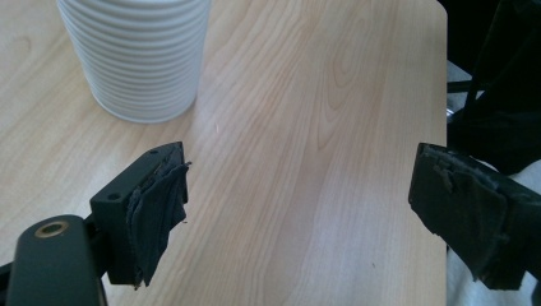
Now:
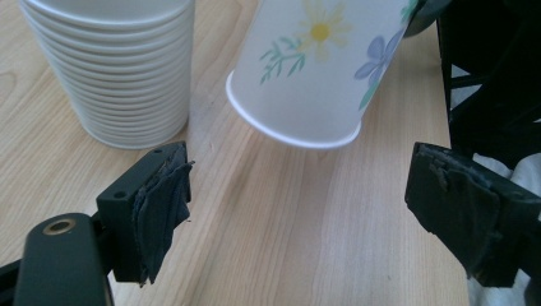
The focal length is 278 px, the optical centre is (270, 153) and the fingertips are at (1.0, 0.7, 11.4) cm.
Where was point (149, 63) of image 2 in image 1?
[165, 40]
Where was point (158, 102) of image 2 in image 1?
[170, 79]
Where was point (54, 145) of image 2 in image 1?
[65, 113]
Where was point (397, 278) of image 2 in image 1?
[381, 266]
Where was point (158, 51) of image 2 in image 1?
[175, 30]
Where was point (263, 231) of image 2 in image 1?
[259, 212]
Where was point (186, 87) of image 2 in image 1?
[198, 66]
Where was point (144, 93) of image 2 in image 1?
[157, 70]
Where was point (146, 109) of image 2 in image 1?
[157, 84]
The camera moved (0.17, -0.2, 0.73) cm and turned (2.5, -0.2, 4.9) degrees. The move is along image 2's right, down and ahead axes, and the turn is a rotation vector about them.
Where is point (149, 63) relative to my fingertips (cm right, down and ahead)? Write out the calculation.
Match in image 1: (165, 40)
Lens distortion: small
With the camera's turn undone = (165, 40) rotated by (-2.5, 0.2, -4.9) degrees = (159, 63)
Shift in x = 159 − 149 = 10 px
Pixels from centre = 159 − 270 = -111 px
Depth = (focal length × move right − pixels from centre × move ahead) / shift = (278 × 0.17 − (-111) × 0.73) / 10 = (47.26 − (-81.03)) / 10 = 128.29 / 10 = 12.8 cm
Right of the camera = (x − centre x) × depth / focal length = (149 − 270) × 12.8 / 278 = -5.6 cm
Down from the camera = (y − centre y) × depth / focal length = (63 − 153) × 12.8 / 278 = -4.1 cm
Offset = (right, down, depth) − fingertips = (-5.6, -4.1, 12.8) − (1.0, 0.7, 11.4) = (-6.6, -4.8, 1.4) cm
Is that point where the fingertips would close? no
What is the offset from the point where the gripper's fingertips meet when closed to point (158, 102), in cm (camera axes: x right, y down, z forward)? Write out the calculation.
Match in image 1: (170, 79)
Lens distortion: small
With the camera's turn undone = (170, 79) rotated by (-2.5, 0.2, -4.9) degrees = (167, 101)
Shift in x = 167 − 158 = 9 px, too small to triangulate
Estimated depth ≈ 15.4 cm
Right of the camera = (x − centre x) × depth / focal length = (158 − 270) × 15.4 / 278 = -6.2 cm
Down from the camera = (y − centre y) × depth / focal length = (102 − 153) × 15.4 / 278 = -2.8 cm
Offset = (right, down, depth) − fingertips = (-6.2, -2.8, 15.4) − (1.0, 0.7, 11.4) = (-7.2, -3.5, 4.0) cm
Is that point where the fingertips would close? no
